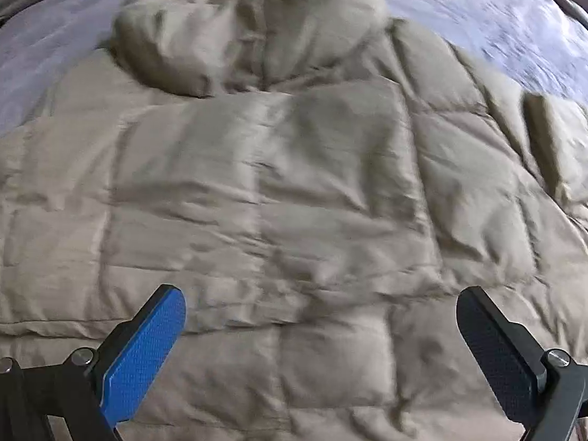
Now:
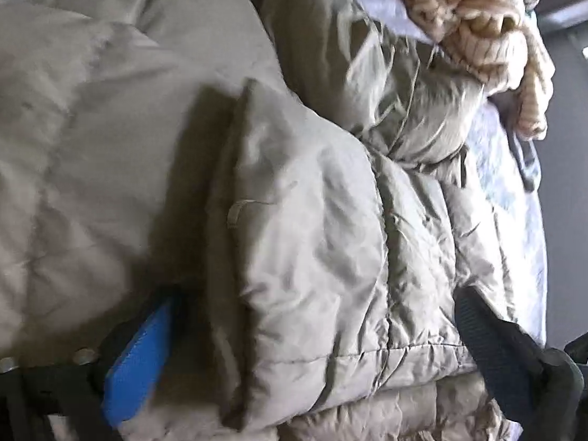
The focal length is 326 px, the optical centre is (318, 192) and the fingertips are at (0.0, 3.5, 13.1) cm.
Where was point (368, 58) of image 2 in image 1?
[184, 25]
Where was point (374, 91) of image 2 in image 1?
[204, 43]
